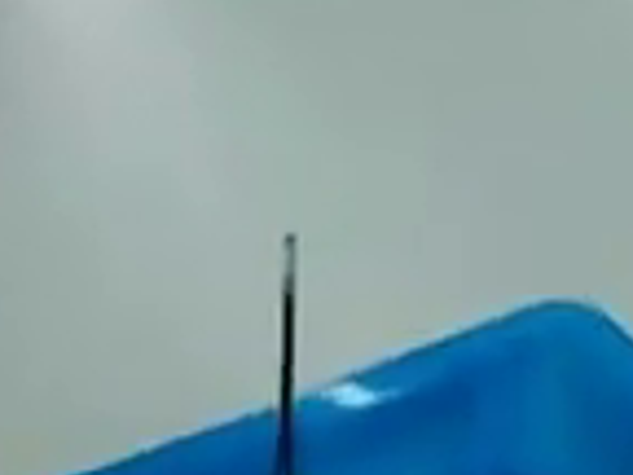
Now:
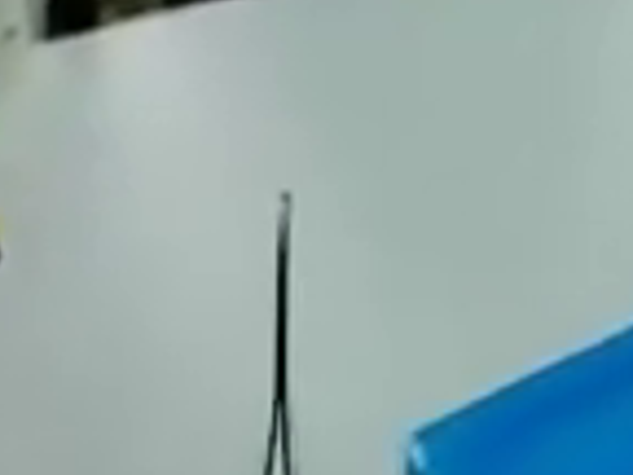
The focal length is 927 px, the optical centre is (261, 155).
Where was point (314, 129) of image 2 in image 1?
[136, 25]
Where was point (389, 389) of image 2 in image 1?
[105, 373]
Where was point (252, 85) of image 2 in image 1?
out of view
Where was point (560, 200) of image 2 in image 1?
[393, 129]
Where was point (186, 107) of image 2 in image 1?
out of view
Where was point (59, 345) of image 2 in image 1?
out of view
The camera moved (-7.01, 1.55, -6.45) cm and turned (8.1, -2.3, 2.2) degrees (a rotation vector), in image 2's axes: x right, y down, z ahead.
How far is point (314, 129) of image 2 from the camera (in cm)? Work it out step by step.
Same point in image 1: (136, 25)
Lens distortion: small
Without the rotation = (136, 25) rotated by (-8.1, 2.3, -2.2) degrees = (172, 161)
Parallax in x = 172 - 314 = -142 px
Pixels from centre = 172 - 261 = -89 px
Depth = (focal length * move right - pixels from centre * move ahead) / parallax = (927 * (-7.01) - (-89) * (-6.45)) / (-142) = (-6498.27 - 574.05) / (-142) = -7072.32 / (-142) = 49.8 cm
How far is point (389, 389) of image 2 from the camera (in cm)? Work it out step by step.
Same point in image 1: (105, 373)
Lens distortion: small
Without the rotation = (105, 373) rotated by (-8.1, 2.3, -2.2) degrees = (148, 521)
Parallax in x = 148 - 389 = -241 px
Pixels from centre = 148 - 261 = -113 px
Depth = (focal length * move right - pixels from centre * move ahead) / parallax = (927 * (-7.01) - (-113) * (-6.45)) / (-241) = (-6498.27 - 728.85) / (-241) = -7227.12 / (-241) = 30.0 cm
